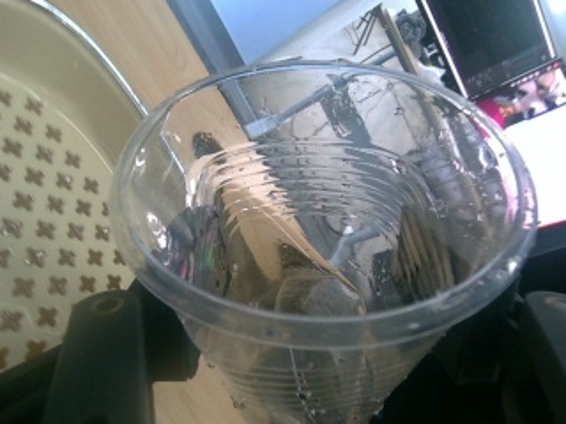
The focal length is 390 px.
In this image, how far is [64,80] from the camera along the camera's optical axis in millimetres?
153

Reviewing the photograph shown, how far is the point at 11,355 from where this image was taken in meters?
0.116

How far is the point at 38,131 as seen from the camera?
0.481 feet

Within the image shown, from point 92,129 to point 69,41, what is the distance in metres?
0.035

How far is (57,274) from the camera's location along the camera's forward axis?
136 mm

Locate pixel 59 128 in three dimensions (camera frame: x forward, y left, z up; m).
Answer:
(0.154, 0.091, 0.034)

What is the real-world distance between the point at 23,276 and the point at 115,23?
1.031 feet

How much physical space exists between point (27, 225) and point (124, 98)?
63 mm

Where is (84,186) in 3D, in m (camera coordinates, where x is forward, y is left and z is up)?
(0.156, 0.082, 0.011)

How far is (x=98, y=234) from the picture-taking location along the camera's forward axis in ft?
0.508

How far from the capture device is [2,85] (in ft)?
0.463

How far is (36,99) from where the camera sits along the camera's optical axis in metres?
0.150

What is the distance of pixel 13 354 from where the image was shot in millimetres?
116

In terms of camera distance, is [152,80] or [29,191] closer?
[29,191]

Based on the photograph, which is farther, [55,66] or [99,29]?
[99,29]

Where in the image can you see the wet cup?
[326,239]

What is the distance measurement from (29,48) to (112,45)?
0.229 metres
